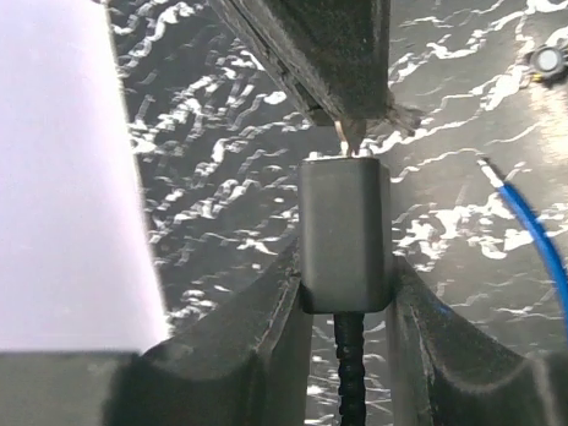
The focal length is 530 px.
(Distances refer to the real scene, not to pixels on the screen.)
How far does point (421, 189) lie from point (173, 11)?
461 mm

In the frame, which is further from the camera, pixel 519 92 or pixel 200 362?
pixel 519 92

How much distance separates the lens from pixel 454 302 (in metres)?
0.494

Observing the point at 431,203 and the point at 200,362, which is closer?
the point at 200,362

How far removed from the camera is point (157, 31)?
30.97 inches

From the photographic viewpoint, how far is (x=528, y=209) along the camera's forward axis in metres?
0.441

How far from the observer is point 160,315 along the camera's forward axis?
2.621 feet

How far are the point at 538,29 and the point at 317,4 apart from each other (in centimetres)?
41.1

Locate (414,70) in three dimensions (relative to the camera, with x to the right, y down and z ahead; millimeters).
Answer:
(131, -143, 514)

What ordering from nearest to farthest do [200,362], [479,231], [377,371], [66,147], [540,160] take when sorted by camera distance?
[200,362]
[540,160]
[479,231]
[377,371]
[66,147]

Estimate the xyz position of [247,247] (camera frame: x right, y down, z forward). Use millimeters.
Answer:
(-42, 43, 678)

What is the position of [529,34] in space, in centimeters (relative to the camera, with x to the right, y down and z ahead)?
(21.7, -15.8, 43.8)

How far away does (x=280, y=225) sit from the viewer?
0.640 m

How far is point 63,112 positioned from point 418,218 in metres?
0.550

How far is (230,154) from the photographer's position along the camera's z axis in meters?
0.693

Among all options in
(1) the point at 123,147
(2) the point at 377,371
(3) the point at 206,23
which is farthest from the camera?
(1) the point at 123,147

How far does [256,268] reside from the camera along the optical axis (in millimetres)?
675

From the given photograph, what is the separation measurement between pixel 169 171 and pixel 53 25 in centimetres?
29.2

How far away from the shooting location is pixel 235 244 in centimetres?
69.3

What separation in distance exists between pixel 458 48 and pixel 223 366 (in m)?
0.481

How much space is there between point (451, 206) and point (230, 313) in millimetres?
431

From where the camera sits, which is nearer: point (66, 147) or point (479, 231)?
point (479, 231)

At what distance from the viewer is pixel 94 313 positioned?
0.747 meters
